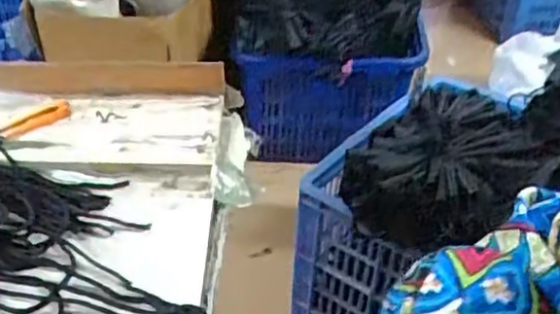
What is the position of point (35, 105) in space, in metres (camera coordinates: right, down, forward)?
(-0.227, -0.048, 0.585)

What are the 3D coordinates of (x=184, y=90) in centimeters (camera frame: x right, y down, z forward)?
(-9.2, -6.2, 61.8)

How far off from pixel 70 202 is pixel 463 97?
2.843 ft

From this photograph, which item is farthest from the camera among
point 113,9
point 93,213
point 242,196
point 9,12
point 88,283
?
point 9,12

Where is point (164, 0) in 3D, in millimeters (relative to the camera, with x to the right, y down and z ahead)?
(-282, -377, 1587)

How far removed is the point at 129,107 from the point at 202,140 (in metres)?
0.086

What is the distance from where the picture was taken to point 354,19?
1.439 meters

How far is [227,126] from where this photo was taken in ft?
2.103

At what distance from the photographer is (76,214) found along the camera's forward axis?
1.619 feet

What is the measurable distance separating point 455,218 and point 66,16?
34.74 inches

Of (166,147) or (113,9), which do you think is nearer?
(166,147)

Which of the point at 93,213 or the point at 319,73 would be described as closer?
the point at 93,213

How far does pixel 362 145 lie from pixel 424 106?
0.154m

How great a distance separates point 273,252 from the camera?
144.2 centimetres

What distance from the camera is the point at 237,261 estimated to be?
4.561ft

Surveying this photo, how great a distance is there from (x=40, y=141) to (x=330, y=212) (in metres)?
0.570

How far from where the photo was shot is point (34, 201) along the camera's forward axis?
19.50 inches

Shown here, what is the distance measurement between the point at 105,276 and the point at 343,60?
1.089 m

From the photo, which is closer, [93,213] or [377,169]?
[93,213]

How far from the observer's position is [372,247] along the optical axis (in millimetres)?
999

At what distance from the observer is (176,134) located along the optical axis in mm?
569

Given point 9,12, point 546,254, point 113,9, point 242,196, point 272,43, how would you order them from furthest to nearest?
point 9,12, point 272,43, point 113,9, point 242,196, point 546,254

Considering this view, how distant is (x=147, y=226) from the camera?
49.4cm
